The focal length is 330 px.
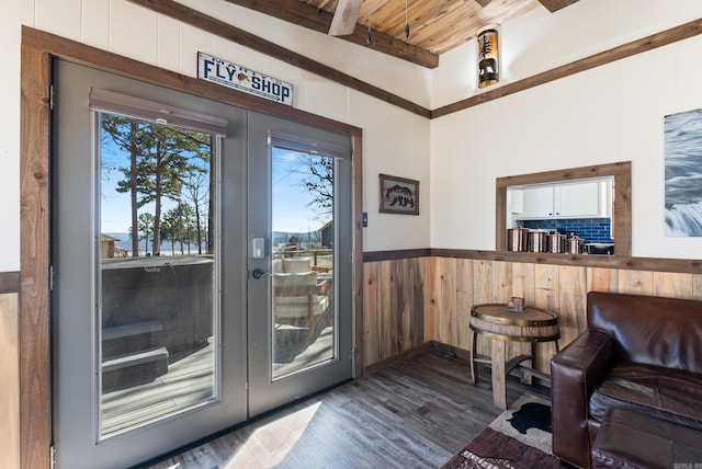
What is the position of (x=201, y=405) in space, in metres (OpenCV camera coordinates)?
(-0.95, 1.09, 2.09)

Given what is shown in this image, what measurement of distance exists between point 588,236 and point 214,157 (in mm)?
4410

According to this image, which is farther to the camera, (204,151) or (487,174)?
(487,174)

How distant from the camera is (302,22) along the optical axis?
2.60 metres

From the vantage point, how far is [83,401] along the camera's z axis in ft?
5.62

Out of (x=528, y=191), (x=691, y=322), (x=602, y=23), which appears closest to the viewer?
(x=691, y=322)

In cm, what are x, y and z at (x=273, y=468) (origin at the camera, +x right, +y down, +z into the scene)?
(-44, 132, 185)

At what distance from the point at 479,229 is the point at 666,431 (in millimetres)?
2150

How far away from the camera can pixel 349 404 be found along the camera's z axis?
99.1 inches

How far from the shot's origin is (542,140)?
2.92 metres

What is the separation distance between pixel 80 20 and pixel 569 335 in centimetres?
395

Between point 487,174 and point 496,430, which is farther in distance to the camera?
point 487,174

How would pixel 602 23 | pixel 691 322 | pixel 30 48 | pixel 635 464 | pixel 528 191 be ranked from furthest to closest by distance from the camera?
pixel 528 191, pixel 602 23, pixel 691 322, pixel 30 48, pixel 635 464

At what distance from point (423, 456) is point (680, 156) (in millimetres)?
2637

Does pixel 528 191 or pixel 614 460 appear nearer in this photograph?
pixel 614 460

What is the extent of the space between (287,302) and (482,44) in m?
2.98

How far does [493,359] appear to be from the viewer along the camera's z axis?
2531mm

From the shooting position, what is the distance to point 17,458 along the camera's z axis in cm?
152

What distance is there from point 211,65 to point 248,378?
2120mm

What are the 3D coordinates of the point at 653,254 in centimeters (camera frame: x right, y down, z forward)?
(218, 15, 237)

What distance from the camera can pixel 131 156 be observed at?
1.87m

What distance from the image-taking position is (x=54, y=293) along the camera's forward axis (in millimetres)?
1644

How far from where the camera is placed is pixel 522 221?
4.75 metres
